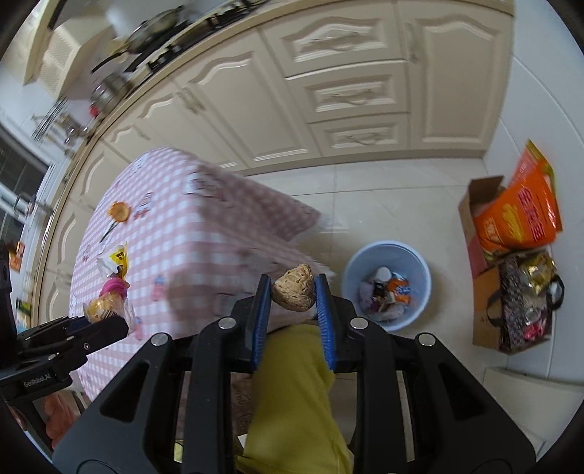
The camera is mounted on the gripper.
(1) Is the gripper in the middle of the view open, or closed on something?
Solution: It is closed on a small round brown object held between its fingertips.
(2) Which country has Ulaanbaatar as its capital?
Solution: Mongolia
(3) Next: the point at 313,58 or the point at 192,358, which is closer to the camera?
Solution: point at 192,358
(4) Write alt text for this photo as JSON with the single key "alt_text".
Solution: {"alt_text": "A robot gripper holds a small round brown object above a kitchen floor, with a checked tablecloth, a round tub and cardboard boxes nearby."}
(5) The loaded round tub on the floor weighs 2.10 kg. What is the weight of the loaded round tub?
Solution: The loaded round tub weighs 2.10 kg.
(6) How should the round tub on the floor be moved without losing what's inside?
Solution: Hold it by the rim on both sides and keep it level so the small items don't spill out.
